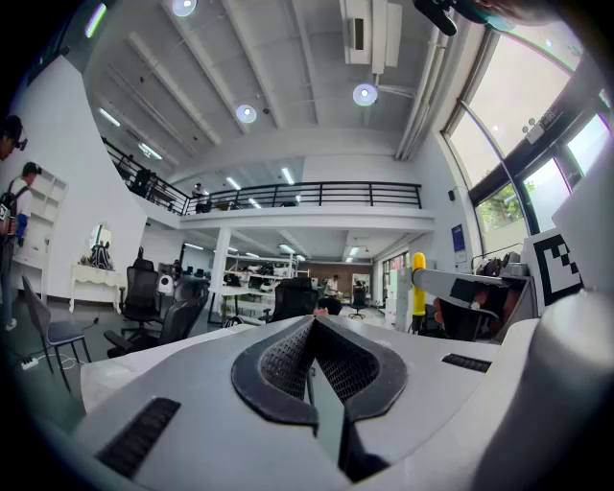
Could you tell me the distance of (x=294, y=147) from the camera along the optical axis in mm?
4178

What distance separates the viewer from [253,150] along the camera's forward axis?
4433mm

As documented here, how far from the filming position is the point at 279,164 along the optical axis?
5.481 m

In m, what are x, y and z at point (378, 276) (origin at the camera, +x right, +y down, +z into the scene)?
(2.882, 1.364, 5.901)

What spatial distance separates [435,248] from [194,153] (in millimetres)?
9383

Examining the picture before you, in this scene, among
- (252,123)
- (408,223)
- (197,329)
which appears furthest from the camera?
(252,123)

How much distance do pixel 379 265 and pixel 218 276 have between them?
5973 millimetres

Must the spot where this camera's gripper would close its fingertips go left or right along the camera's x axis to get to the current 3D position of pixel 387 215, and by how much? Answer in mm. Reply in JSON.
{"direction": "right", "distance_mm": 1660}

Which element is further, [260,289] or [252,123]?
[252,123]

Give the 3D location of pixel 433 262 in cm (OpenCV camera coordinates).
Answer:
(276.2, 39.0, 274.4)

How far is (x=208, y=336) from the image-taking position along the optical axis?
29.82 inches

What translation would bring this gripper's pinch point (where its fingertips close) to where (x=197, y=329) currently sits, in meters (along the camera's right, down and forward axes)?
(-2.172, 1.543, 1.993)

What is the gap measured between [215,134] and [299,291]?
6640mm

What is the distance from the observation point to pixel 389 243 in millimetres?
4832

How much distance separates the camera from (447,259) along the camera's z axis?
2335mm

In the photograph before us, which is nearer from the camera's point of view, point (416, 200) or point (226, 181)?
point (416, 200)

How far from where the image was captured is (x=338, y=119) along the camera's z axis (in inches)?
148.15

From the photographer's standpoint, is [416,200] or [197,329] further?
[416,200]

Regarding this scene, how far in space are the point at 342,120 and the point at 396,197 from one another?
3.057m

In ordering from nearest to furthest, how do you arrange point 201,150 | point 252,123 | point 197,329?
point 197,329 < point 252,123 < point 201,150

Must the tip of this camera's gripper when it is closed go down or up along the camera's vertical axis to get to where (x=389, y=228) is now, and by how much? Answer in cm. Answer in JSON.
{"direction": "up", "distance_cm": 42.1}

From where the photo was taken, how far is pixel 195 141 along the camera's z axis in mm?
4289

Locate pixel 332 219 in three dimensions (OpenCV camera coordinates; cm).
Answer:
(46.9, -59.1, 324.1)

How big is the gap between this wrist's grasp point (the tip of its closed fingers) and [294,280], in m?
1.961

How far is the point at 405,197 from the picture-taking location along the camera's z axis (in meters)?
3.293

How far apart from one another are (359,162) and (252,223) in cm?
347.5

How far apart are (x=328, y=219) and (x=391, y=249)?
3177 mm
